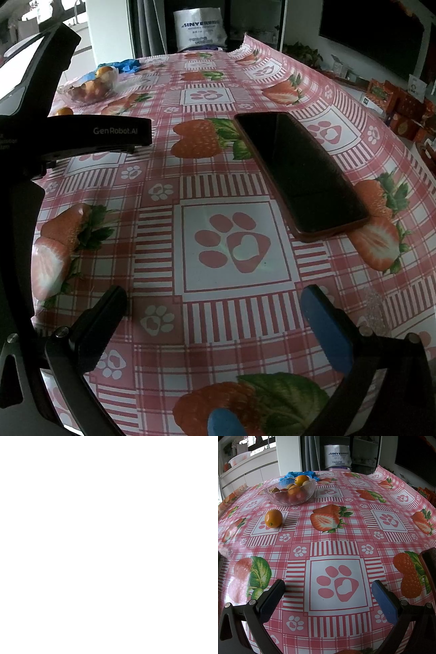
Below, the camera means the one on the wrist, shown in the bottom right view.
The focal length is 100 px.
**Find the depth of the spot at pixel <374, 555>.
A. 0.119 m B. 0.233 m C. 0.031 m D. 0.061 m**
A.

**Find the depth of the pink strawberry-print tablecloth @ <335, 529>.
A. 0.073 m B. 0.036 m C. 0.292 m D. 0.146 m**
D.

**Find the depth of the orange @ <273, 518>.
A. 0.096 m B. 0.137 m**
B.

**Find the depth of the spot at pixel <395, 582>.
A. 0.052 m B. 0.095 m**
B.

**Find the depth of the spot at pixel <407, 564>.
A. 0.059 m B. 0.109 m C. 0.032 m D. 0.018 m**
B.

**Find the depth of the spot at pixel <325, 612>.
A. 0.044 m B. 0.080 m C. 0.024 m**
B.

